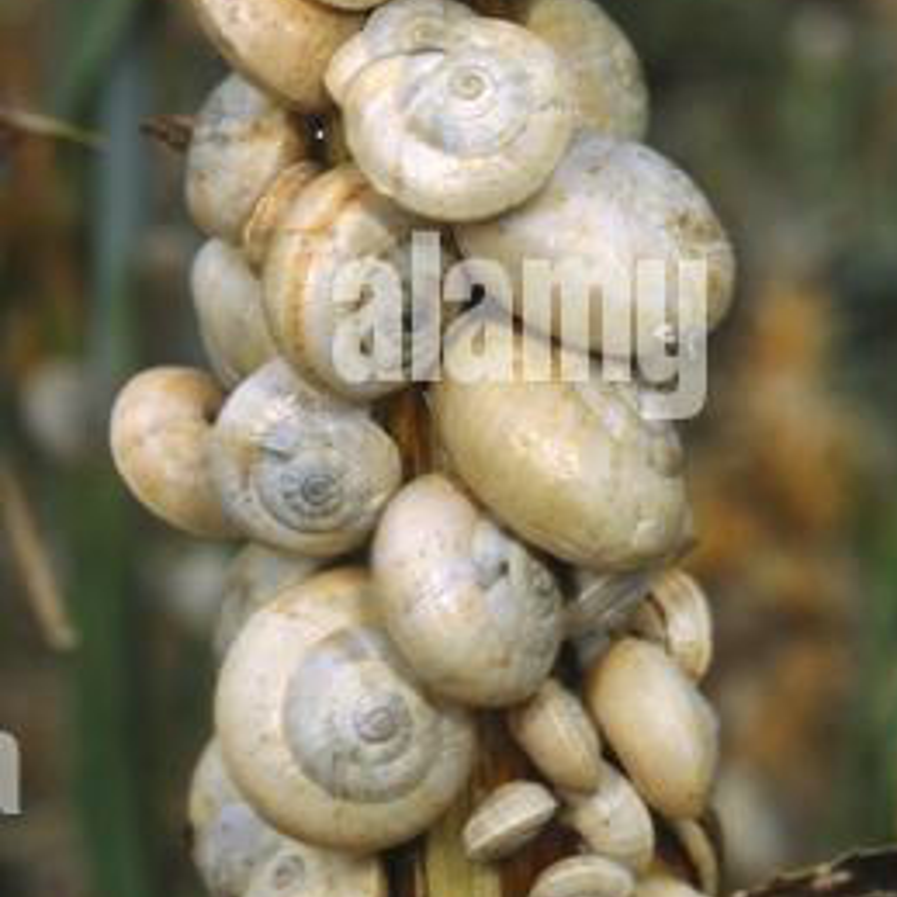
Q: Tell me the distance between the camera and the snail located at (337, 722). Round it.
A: 26 cm
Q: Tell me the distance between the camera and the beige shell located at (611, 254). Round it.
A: 26 cm
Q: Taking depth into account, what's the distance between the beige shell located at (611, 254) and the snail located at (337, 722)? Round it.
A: 3 cm
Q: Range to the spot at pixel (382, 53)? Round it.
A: 26 cm
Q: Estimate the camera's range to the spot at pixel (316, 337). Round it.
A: 26 cm
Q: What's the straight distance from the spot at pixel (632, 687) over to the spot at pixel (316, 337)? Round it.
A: 3 cm
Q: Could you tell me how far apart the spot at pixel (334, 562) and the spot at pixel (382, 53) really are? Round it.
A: 3 cm
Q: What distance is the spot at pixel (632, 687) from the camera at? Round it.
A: 27 cm
